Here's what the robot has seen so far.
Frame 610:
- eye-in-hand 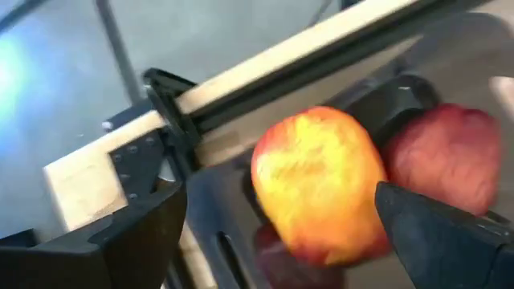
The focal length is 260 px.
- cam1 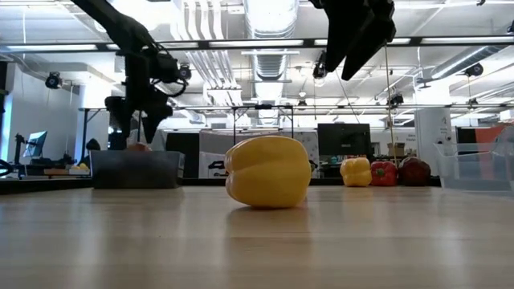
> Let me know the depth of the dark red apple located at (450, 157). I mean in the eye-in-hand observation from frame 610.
13.7 centimeters.
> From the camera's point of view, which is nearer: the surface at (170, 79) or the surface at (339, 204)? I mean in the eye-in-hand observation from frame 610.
The surface at (339, 204).
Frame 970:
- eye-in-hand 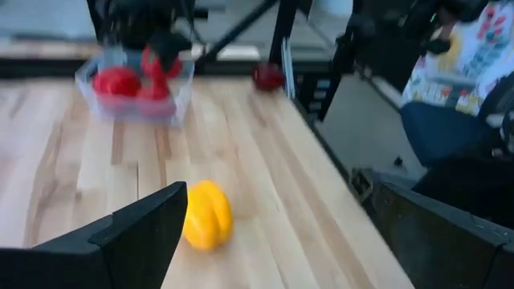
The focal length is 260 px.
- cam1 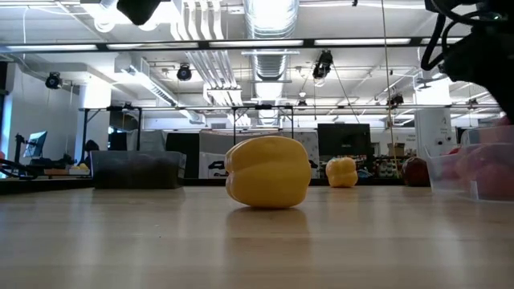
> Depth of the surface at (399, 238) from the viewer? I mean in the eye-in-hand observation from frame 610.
9.1 centimeters.
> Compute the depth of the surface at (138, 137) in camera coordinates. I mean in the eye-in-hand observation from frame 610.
23.9 centimeters.
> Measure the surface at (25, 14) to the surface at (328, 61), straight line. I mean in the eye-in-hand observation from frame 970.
324.6 centimeters.
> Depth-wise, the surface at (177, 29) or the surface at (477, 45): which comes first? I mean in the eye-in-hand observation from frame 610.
The surface at (477, 45).
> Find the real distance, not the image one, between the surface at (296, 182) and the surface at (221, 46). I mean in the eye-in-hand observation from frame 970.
40.1 centimeters.
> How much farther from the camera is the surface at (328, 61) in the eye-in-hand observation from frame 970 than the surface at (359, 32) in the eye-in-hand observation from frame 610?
64.4 centimeters.
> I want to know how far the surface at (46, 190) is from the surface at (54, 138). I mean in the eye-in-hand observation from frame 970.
11.6 centimeters.
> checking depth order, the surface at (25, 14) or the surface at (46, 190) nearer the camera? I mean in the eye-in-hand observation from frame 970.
The surface at (46, 190).
